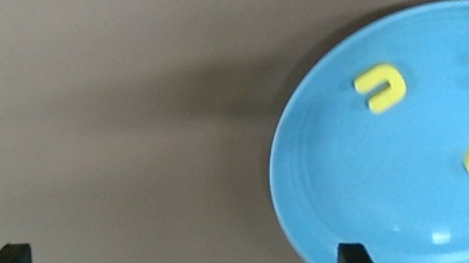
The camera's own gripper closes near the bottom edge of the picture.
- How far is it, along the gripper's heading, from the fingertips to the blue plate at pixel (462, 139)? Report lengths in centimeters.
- around 13.1 centimeters
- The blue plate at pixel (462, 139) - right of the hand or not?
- yes
